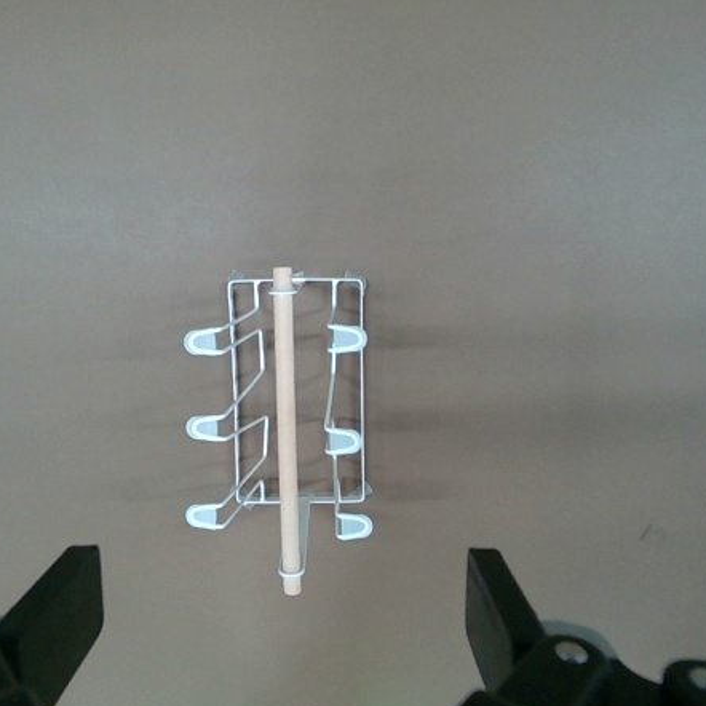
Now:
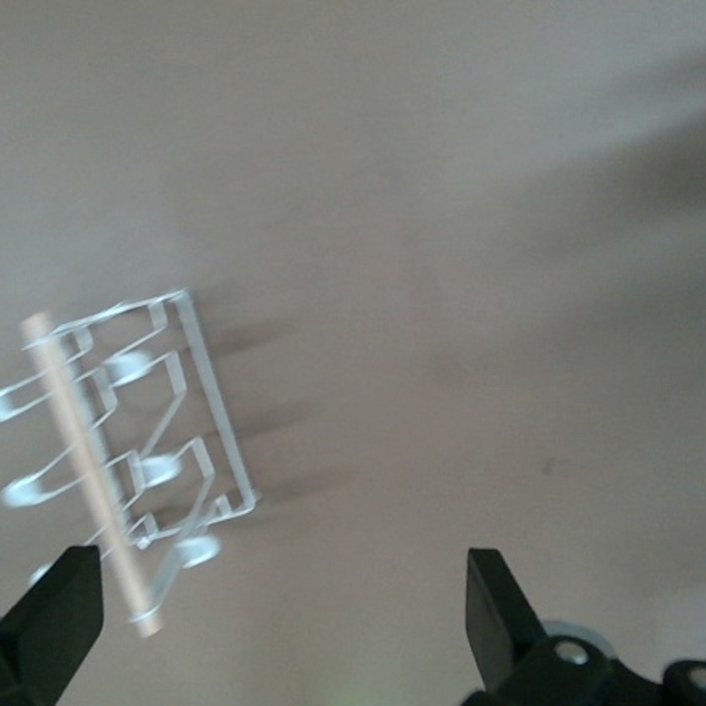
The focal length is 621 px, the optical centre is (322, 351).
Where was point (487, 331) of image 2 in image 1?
[626, 393]
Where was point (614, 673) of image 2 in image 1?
on the gripper
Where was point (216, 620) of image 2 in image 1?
[290, 596]
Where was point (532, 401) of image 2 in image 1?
[647, 468]
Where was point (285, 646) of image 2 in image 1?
[347, 637]
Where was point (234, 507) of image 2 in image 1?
[343, 493]
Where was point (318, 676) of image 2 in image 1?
[370, 675]
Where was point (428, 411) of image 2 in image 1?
[551, 452]
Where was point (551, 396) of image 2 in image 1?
[666, 469]
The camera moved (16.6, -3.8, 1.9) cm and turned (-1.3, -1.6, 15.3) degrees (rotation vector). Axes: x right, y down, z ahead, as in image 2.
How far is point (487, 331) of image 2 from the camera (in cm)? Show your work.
Match in image 1: (626, 393)
Lens distortion: small
Corrected for the turn = (626, 393) rotated by (1.3, 1.6, -15.3) degrees = (646, 294)
Shift in x = 646 - 487 = 159 px
Pixels from centre = 646 - 322 = 324 px
Depth = (focal length × move right - pixels from centre × move ahead) / shift = (621 × 16.6 - 324 × 1.9) / 159 = (10308.6 - 615.6) / 159 = 9693 / 159 = 61.0 cm
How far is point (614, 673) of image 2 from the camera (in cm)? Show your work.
Match in image 1: it moves with the camera, so can't triangulate
Estimated depth ≈ 10.2 cm
